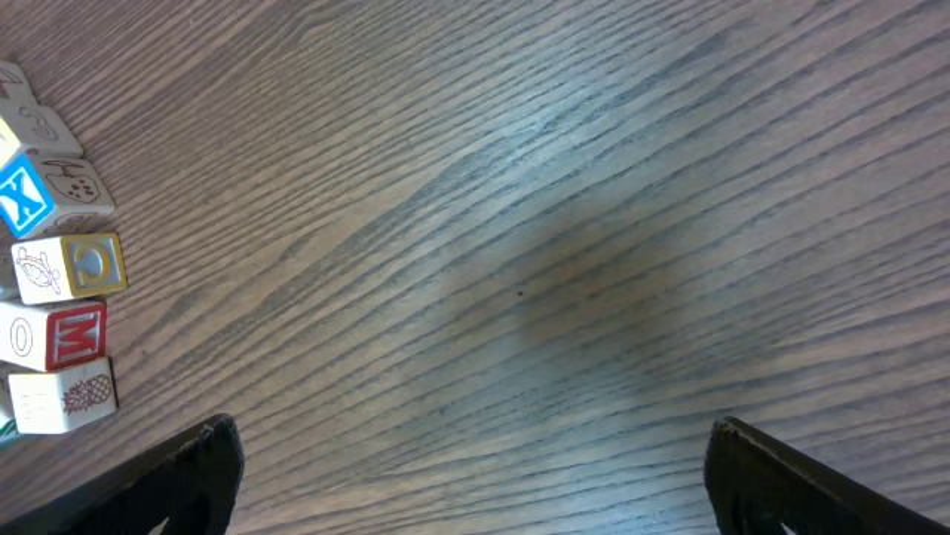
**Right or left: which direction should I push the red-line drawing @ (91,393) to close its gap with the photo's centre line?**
right

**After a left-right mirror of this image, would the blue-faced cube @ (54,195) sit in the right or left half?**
right

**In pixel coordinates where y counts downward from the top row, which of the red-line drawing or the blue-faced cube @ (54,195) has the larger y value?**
the red-line drawing

